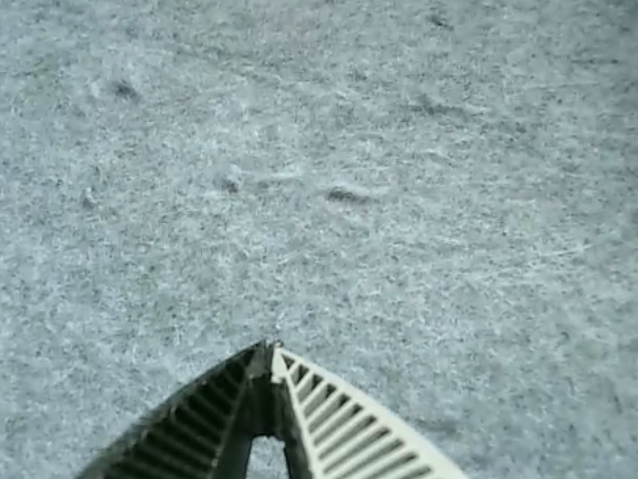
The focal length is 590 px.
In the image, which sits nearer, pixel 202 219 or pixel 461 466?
pixel 461 466

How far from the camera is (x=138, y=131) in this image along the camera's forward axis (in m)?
0.199

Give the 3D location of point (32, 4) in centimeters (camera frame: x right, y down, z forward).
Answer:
(-10.7, -8.8, 22.5)

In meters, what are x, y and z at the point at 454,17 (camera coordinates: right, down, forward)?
(0.046, -0.076, 0.209)

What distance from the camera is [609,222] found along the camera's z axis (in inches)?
6.89

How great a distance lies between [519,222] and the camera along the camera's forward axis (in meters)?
0.177

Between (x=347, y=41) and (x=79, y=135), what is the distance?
0.096 meters

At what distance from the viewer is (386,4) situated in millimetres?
213

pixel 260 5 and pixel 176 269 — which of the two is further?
pixel 260 5

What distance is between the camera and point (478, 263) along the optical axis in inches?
6.78

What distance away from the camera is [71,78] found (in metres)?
0.210

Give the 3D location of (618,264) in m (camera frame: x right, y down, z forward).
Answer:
(0.085, 0.007, 0.170)

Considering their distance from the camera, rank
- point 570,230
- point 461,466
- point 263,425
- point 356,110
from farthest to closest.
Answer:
point 356,110 → point 570,230 → point 461,466 → point 263,425

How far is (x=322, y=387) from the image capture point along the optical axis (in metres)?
0.110

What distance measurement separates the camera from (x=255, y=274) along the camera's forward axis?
175mm

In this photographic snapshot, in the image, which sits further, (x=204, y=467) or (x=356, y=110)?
(x=356, y=110)

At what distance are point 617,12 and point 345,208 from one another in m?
0.115

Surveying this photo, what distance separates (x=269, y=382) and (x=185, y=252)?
0.074m

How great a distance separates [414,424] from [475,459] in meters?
0.017

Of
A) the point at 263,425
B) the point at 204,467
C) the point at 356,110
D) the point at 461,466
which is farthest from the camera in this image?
the point at 356,110

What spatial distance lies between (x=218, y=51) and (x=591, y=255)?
0.138m

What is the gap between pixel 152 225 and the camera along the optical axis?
0.184 metres

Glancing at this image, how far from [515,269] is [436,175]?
37mm
